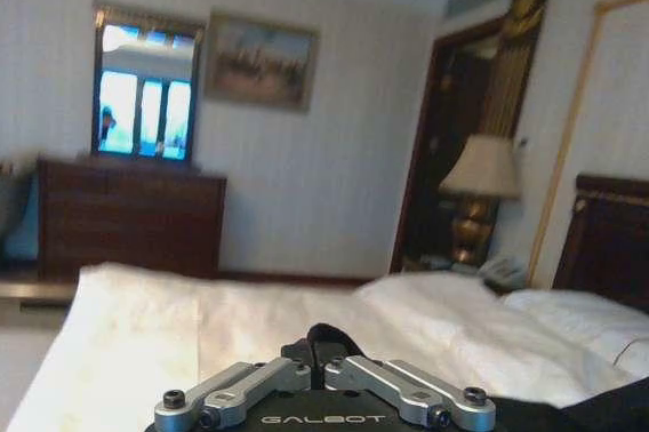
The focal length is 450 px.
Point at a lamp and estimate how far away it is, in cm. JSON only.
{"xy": [482, 176], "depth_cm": 241.0}
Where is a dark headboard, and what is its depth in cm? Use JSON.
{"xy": [605, 262], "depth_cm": 199.6}
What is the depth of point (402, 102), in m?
3.647
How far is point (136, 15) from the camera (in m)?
3.018
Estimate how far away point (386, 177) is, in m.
3.772
